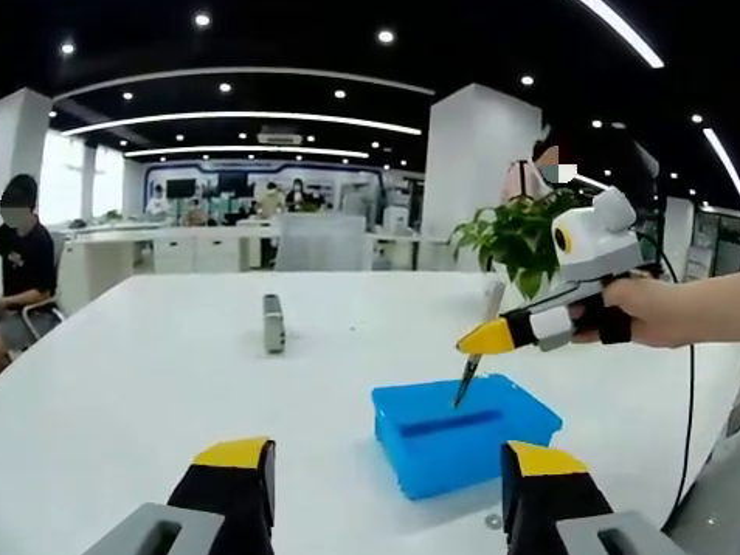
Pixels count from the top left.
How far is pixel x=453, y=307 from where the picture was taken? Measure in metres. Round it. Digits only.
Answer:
0.83
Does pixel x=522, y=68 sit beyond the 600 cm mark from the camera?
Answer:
no
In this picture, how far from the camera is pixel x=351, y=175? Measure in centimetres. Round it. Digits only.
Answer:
505
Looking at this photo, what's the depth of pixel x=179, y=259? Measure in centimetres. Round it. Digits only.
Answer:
235
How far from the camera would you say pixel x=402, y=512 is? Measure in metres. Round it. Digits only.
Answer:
0.22
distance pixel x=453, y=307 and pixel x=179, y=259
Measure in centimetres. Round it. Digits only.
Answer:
235
